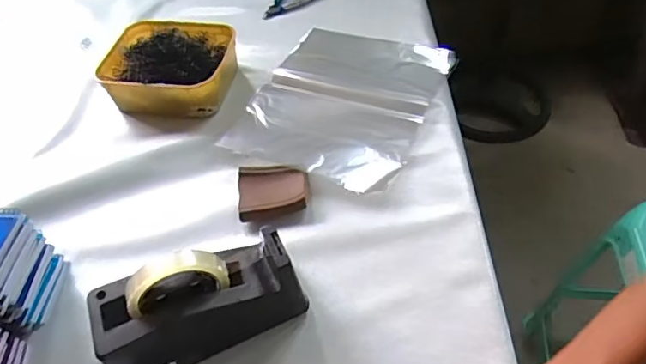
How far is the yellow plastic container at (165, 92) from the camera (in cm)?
83.2
